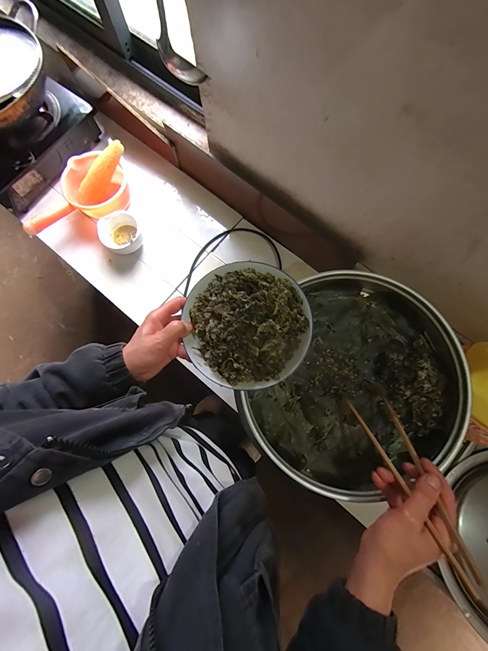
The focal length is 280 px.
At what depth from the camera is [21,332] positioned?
4.784 feet

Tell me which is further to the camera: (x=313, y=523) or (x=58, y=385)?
(x=313, y=523)

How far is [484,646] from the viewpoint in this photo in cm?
118.4

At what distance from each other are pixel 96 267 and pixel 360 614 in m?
0.874

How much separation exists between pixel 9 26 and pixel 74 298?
104.1 centimetres

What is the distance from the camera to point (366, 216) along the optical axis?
0.525 meters

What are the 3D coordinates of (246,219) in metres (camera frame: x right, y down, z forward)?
(0.006, -0.305, 0.809)

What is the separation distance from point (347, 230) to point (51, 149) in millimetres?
814

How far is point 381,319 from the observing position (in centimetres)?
50.5

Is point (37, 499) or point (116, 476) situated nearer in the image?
point (37, 499)

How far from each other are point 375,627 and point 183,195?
96.0 cm

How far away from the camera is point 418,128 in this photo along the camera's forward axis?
362 mm

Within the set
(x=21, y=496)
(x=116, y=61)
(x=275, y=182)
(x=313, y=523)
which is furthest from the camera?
(x=313, y=523)

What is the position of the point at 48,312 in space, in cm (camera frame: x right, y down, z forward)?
(-102.0, -6.8, 146.7)

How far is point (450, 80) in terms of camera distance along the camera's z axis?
308 millimetres

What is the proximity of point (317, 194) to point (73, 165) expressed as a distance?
654 mm

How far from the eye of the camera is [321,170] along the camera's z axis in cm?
52.5

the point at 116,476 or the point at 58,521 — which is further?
the point at 116,476

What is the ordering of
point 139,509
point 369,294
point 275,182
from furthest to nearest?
point 275,182 → point 369,294 → point 139,509

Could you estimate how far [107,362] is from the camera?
1.215 ft

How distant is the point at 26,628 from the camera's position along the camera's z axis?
0.503ft

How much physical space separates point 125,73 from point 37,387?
890mm

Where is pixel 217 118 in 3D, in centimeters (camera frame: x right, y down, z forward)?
(-5.6, -44.2, 59.8)
